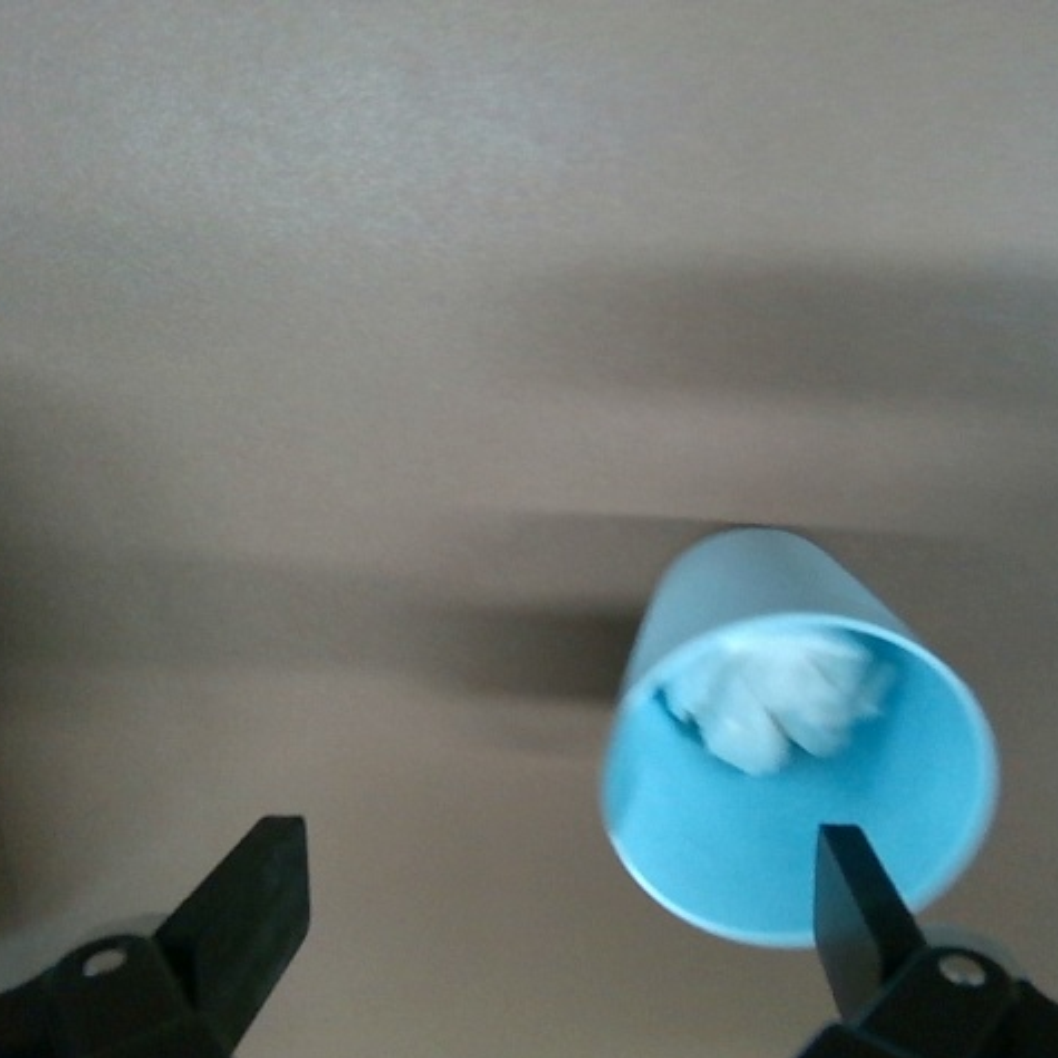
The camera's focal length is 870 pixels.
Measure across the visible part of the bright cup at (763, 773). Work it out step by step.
Actual size ≈ 7.6 cm
Edges: (649, 892), (906, 626)
Size in the image = √((906 − 649)² + (892 − 626)²) = 370 px
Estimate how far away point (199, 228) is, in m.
0.216
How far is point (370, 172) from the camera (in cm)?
21.0
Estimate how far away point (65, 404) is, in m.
0.232
